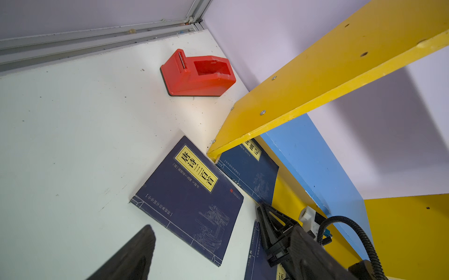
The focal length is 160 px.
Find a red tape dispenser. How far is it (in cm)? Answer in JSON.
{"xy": [195, 76], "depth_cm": 31.4}
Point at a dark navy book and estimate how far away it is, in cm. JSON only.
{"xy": [187, 195], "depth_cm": 28.3}
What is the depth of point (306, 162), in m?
0.315
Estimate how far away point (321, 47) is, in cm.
27.3
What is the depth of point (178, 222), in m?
0.258
